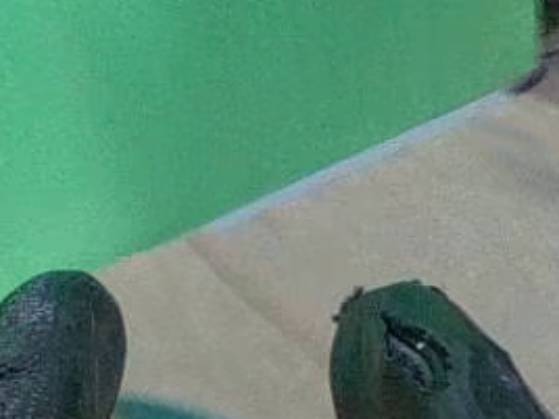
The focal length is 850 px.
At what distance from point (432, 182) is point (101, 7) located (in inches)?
7.63

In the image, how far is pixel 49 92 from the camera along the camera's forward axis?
0.36 metres

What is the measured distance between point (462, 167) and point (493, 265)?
0.285 feet

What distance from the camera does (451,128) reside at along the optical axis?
1.637ft

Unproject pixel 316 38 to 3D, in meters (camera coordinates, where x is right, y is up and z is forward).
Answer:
(0.017, 0.084, 0.432)

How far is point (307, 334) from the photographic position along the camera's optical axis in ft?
1.19

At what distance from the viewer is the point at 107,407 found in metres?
0.08

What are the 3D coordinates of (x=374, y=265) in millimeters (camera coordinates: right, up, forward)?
(42, -26, 400)

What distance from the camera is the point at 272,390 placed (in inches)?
13.14

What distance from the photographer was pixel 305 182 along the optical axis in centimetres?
46.7

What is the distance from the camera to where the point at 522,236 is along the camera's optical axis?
1.336ft

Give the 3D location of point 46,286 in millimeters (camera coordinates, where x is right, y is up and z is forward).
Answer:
(-24, -8, 87)

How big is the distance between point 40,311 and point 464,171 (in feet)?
1.31

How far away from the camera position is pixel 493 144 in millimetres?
481

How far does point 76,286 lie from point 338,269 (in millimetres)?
316

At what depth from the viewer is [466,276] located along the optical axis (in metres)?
0.39

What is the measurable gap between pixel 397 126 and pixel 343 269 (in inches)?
4.60
